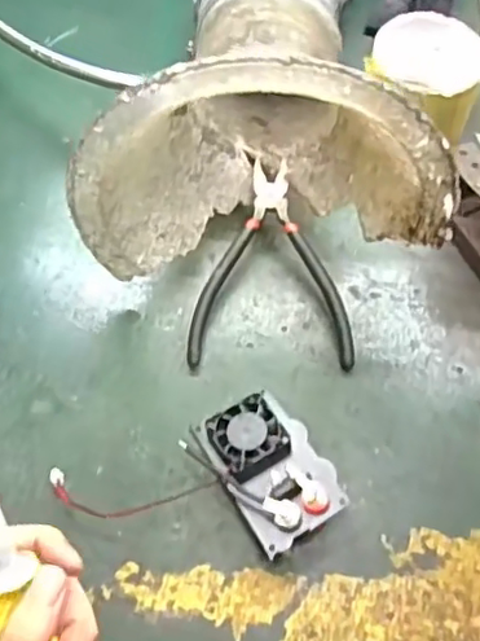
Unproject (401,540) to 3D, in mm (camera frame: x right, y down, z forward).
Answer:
(94, 127, 433)

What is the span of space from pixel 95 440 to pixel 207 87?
227mm

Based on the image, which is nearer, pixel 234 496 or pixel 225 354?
pixel 234 496

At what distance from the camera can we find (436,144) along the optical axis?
365 mm

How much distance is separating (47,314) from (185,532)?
0.167 m

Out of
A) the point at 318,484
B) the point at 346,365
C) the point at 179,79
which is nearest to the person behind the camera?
the point at 179,79

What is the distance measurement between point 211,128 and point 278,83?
0.566 ft

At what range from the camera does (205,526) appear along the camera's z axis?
1.414 feet

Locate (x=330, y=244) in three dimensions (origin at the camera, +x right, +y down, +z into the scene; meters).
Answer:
(0.065, -0.056, 0.515)

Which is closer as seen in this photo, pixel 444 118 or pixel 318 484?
pixel 318 484

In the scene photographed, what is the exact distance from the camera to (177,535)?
1.417ft

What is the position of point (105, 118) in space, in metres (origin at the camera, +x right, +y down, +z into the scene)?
(-0.068, -0.103, 0.359)

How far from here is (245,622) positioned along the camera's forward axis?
0.410 m

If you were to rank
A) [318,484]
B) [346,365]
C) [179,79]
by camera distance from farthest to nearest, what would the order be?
1. [346,365]
2. [318,484]
3. [179,79]

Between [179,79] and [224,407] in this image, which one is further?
[224,407]

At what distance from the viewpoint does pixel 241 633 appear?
1.340 ft

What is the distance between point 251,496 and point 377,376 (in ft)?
0.385

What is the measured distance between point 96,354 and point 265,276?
0.128 metres

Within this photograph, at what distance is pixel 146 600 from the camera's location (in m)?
0.414

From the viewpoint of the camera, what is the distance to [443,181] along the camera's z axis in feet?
1.263

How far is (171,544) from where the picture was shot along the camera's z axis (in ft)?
1.414

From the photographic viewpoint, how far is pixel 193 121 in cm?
48.1

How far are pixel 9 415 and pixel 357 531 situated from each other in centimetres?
22.2
